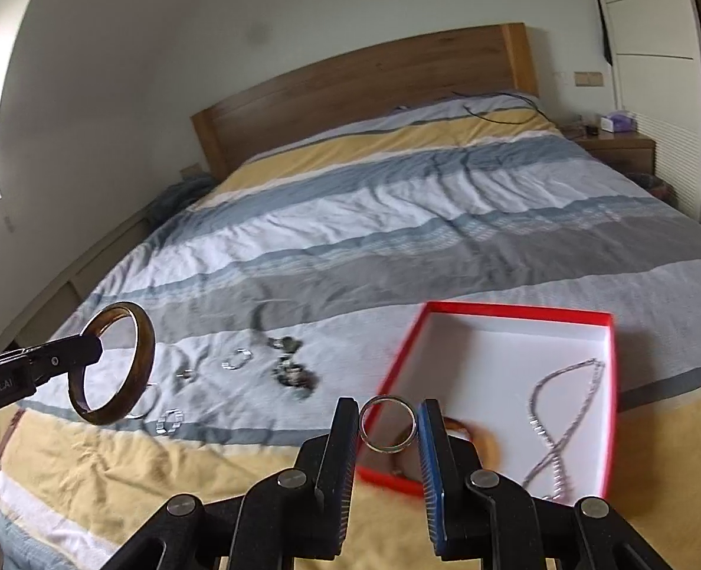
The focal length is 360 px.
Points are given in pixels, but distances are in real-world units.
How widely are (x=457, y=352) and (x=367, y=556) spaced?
22.7 cm

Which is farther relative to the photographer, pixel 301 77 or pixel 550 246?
pixel 301 77

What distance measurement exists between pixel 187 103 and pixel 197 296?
5.724 feet

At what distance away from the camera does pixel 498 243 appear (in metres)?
0.53

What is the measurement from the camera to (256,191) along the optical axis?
1447 mm

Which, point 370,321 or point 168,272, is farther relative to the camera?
point 168,272

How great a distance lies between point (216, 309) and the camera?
0.64 metres

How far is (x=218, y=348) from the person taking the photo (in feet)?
1.75

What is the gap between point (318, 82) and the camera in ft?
5.52

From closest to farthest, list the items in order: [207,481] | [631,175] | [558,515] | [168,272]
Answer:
1. [558,515]
2. [207,481]
3. [168,272]
4. [631,175]

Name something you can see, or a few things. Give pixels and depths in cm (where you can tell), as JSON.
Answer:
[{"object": "red box", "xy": [613, 380], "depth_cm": 23.7}, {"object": "silver ring bangle", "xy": [389, 401]}]

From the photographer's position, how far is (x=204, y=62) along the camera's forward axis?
172.6 cm

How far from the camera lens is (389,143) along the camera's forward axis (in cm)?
137.7

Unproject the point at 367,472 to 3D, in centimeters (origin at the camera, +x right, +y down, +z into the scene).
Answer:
(1.1, 14.8, 26.2)

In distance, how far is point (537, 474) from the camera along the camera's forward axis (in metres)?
0.23

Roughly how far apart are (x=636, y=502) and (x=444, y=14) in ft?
6.50

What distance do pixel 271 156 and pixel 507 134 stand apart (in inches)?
40.29

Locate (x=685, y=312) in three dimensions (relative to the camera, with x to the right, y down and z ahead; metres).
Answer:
(0.378, 0.022, 0.282)
